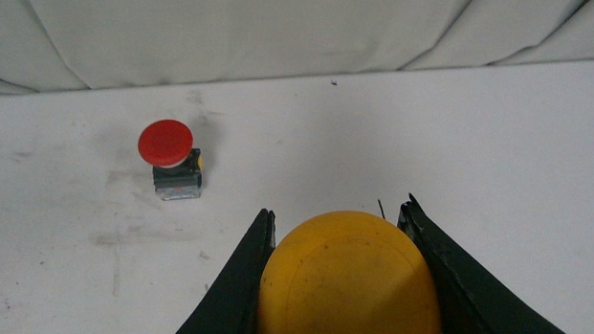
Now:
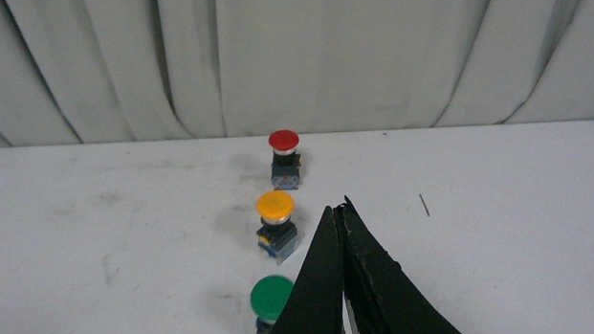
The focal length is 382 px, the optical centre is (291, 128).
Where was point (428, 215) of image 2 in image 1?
hidden
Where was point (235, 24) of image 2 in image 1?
out of view
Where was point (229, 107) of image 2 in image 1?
[74, 57]
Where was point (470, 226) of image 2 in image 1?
hidden
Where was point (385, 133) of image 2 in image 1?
[335, 81]
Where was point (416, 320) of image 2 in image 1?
on the gripper
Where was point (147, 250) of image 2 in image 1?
out of view
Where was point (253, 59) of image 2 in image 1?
out of view
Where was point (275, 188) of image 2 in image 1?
[164, 197]
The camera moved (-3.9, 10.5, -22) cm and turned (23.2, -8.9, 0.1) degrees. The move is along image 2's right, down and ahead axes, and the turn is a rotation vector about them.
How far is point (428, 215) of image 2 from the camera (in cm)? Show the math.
Match in image 1: hidden, so can't triangulate
Depth: about 46.5 cm
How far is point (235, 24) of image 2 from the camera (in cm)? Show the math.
Match in image 1: out of view, so can't triangulate
Depth: about 46.5 cm
